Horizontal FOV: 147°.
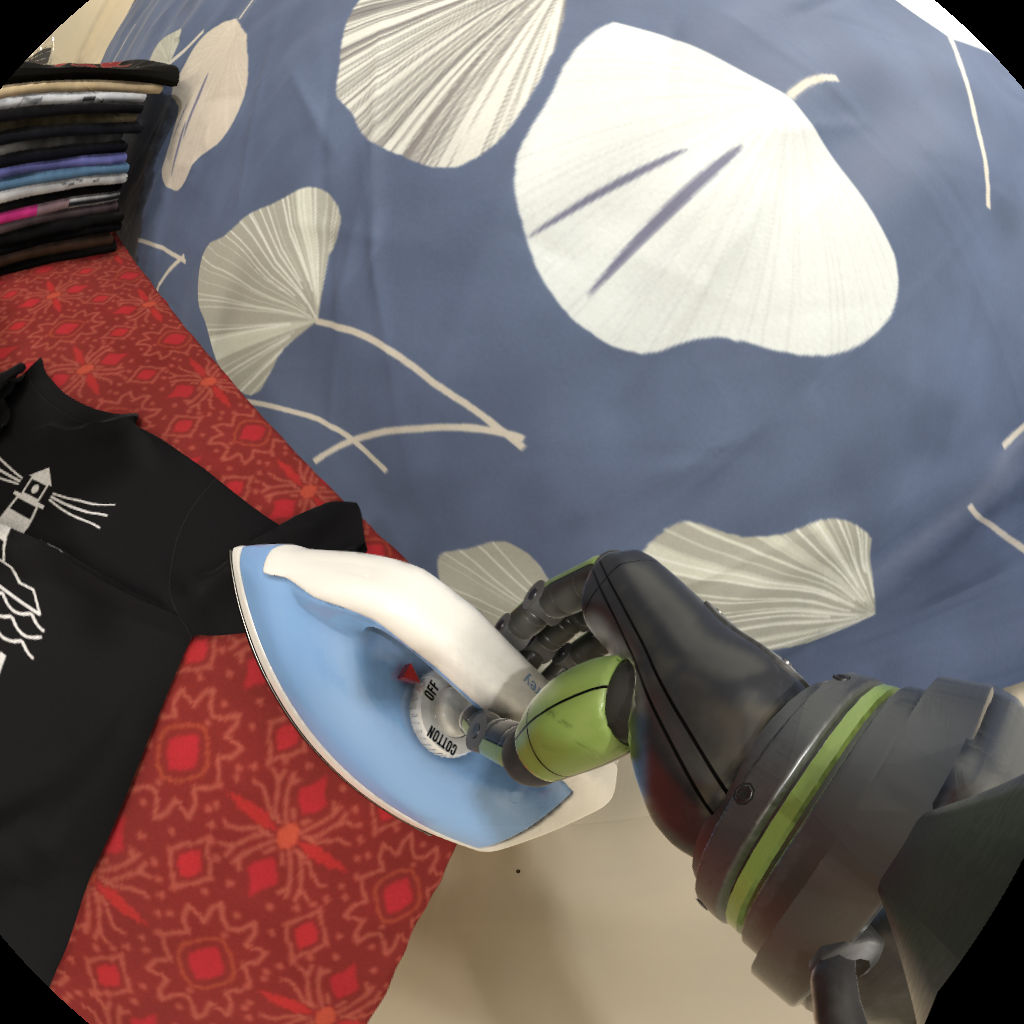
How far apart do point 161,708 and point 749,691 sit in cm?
33.4

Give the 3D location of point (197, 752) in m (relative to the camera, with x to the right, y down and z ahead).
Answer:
(-0.221, 0.169, 0.183)

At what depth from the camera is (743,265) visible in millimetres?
243

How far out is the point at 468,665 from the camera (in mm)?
150

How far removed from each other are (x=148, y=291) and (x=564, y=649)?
2.269 feet

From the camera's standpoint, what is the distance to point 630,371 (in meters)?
0.32

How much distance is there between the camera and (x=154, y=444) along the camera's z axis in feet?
0.88

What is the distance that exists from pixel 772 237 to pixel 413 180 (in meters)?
0.32

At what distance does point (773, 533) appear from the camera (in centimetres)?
33.5

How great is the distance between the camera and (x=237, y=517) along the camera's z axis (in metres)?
0.31

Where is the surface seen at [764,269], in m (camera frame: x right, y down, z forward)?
(0.205, -0.197, 0.238)

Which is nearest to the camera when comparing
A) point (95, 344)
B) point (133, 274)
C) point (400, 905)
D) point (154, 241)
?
point (400, 905)

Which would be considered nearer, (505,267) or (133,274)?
(505,267)

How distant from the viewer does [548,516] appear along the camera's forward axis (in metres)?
0.41

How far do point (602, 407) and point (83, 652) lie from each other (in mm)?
471

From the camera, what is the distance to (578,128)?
216 millimetres

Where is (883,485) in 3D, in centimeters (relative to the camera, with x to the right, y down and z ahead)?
(36.7, -2.6, 27.4)

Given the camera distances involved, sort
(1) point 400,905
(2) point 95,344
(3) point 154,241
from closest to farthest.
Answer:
(1) point 400,905, (2) point 95,344, (3) point 154,241

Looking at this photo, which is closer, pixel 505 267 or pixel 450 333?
pixel 505 267

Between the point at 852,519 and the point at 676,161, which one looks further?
the point at 852,519

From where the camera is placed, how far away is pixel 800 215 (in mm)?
202

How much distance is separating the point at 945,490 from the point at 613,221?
17.12 inches

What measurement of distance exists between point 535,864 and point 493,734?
49.6 centimetres
